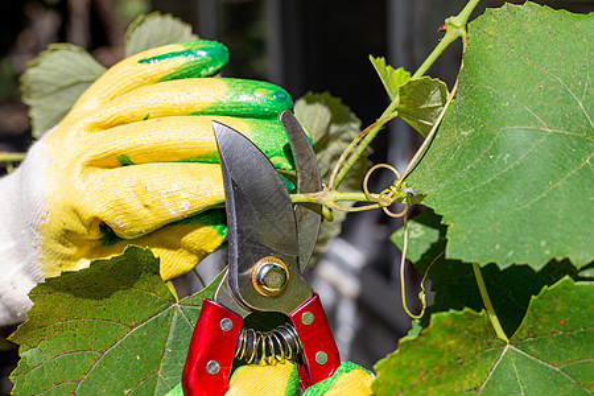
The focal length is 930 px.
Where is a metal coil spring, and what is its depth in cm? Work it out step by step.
Position in the image: (268, 346)
Edges: (235, 349), (300, 342)
Apparent span = √((300 − 235)² + (349 − 342)²) = 65 px
True span ≈ 3.0 cm
Depth = focal length × true span / apparent span = 930 × 3.0 / 65 = 42.9 cm
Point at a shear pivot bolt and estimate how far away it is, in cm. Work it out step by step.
Position in the image: (269, 276)
Edges: (263, 295), (276, 259)
Apparent span = √((276 − 263)² + (295 − 259)²) = 38 px
True span ≈ 1.7 cm
Depth = focal length × true span / apparent span = 930 × 1.7 / 38 = 41.6 cm
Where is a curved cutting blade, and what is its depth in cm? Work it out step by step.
Position in the image: (258, 222)
Edges: (234, 130), (277, 310)
Apparent span = √((277 − 234)² + (310 − 130)²) = 185 px
True span ≈ 8.3 cm
Depth = focal length × true span / apparent span = 930 × 8.3 / 185 = 41.7 cm
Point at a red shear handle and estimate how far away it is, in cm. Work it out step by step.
Position in the image: (316, 339)
Edges: (306, 301), (325, 378)
Apparent span = √((325 − 306)² + (378 − 301)²) = 79 px
True span ≈ 3.6 cm
Depth = focal length × true span / apparent span = 930 × 3.6 / 79 = 42.4 cm
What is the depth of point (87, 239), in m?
0.454
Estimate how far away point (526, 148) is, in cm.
38.3
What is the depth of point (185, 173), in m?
0.435
